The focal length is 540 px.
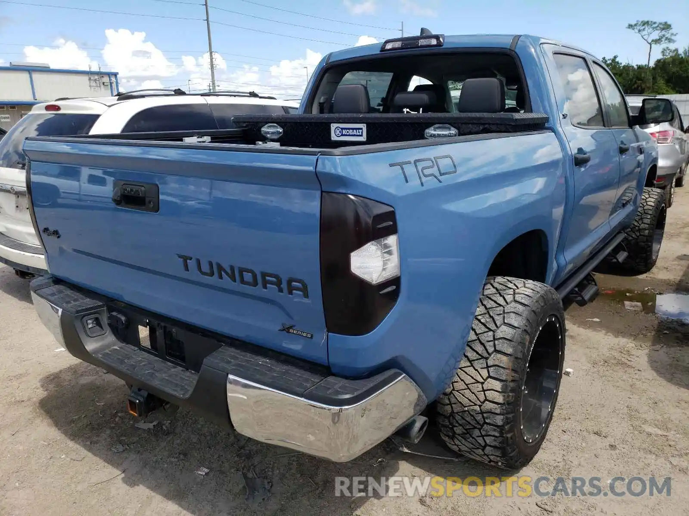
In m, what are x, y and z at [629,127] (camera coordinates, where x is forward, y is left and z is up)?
(4.54, -2.40, 1.10)

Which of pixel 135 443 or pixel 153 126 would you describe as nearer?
pixel 135 443

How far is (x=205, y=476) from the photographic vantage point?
2.62m

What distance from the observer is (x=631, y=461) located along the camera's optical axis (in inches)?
104

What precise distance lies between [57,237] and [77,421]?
1149 millimetres

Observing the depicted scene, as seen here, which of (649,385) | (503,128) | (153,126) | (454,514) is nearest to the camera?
(454,514)

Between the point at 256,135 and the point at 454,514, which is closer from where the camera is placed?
the point at 454,514

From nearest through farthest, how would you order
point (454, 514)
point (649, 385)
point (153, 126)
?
point (454, 514) → point (649, 385) → point (153, 126)

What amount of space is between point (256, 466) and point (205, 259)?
1.21 meters

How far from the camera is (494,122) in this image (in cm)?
273

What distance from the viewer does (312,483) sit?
99.7 inches

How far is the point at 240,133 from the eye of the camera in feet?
13.1

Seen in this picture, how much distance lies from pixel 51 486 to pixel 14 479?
0.72 feet

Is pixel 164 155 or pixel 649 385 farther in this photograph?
pixel 649 385

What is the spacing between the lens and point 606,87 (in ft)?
13.8

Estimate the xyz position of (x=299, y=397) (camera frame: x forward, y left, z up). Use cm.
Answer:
(172, 15, -45)

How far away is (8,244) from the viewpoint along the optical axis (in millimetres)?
4887

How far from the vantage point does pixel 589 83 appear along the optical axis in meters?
3.84

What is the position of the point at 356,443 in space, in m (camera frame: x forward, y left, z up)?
(1.73, -0.04, -0.60)

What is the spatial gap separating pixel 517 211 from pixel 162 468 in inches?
83.2

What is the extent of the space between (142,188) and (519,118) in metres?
1.79

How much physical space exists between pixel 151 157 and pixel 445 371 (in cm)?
140

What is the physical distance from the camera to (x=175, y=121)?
5.69 meters
